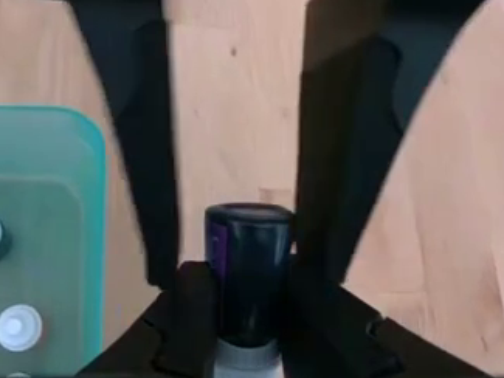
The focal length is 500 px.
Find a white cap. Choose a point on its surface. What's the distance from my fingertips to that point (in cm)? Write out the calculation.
Where the fingertips would meet: pixel (244, 272), depth ≈ 10.9 cm
White cap: pixel (17, 324), depth ≈ 19.1 cm
Ahead = object depth - fingertip depth = 19.1 - 10.9 = 8.2 cm
Right of the fingertips ≈ -7.9 cm
Down from the fingertips ≈ 3.4 cm
Straight-line distance = √(ahead² + right² + down²) = √(8.2² + (-7.9)² + 3.4²) = 11.9 cm
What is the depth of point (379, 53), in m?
0.091
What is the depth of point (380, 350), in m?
0.064
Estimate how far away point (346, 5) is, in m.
0.105
